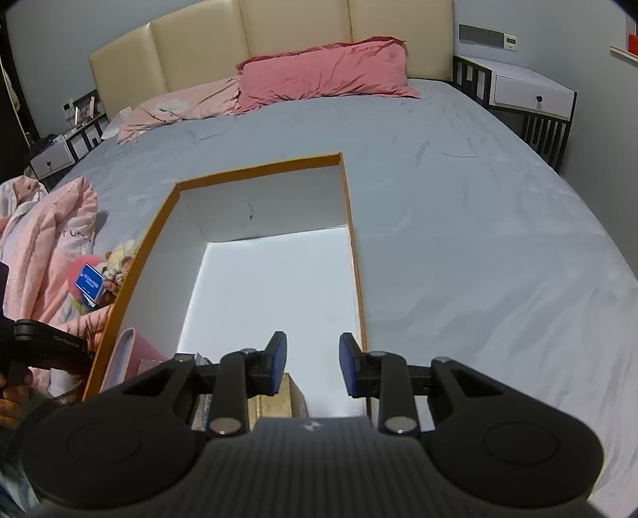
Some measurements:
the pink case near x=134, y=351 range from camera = 205 millimeters
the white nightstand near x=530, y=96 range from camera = 793 millimeters
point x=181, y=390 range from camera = 68 millimeters
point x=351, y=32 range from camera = 971 millimeters
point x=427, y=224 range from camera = 410 millimeters
